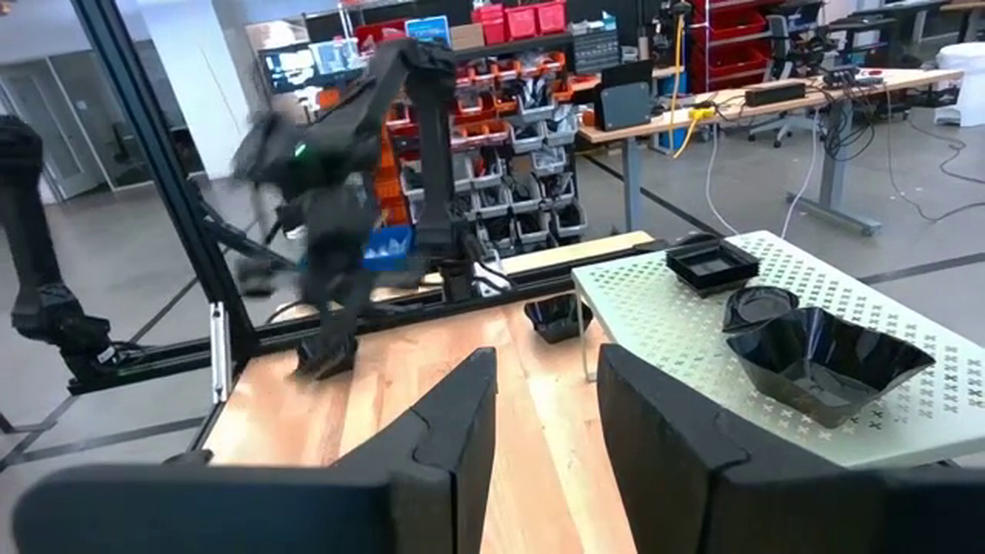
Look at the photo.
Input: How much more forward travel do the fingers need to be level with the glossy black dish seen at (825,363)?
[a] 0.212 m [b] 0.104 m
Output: a
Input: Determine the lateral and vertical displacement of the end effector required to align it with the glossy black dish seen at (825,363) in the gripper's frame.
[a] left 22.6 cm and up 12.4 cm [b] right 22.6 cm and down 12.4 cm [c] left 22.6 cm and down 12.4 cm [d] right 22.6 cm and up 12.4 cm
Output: b
